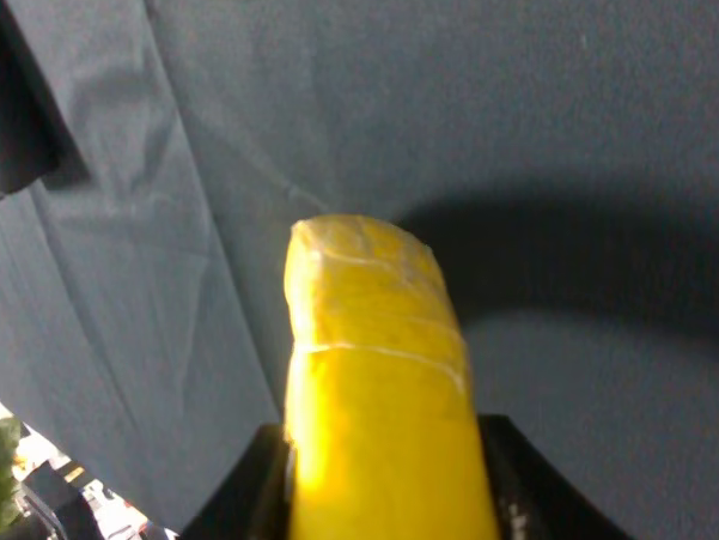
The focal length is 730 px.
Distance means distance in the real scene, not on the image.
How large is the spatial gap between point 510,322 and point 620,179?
0.053 m

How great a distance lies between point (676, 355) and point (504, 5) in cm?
8.8

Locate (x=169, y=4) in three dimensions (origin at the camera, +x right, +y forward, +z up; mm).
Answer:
(-63, 244, 88)

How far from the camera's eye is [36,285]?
470 mm

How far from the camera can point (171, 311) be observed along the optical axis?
342mm

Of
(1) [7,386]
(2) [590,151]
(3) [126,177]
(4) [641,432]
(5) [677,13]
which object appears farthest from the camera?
(1) [7,386]

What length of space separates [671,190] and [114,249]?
0.903 ft

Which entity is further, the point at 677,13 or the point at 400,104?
the point at 400,104

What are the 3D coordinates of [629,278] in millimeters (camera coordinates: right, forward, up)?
(61, 166, -2)

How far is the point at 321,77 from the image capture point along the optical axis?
21.2 cm

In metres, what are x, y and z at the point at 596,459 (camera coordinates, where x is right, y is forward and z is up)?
(0.064, 0.198, -0.051)

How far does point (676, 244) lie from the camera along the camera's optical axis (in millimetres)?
155

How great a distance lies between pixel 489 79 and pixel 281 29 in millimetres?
72

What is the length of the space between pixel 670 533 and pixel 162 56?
21.9 cm

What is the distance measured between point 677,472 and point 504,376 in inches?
1.94

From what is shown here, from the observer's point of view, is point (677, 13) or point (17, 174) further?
point (17, 174)

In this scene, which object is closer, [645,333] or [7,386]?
[645,333]

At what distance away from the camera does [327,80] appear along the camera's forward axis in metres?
0.211

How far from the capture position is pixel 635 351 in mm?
175

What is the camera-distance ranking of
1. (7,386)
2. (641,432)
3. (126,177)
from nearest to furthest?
1. (641,432)
2. (126,177)
3. (7,386)

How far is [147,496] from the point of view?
1.606 feet

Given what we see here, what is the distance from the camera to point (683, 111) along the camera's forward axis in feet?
0.477

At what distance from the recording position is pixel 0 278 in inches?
20.50
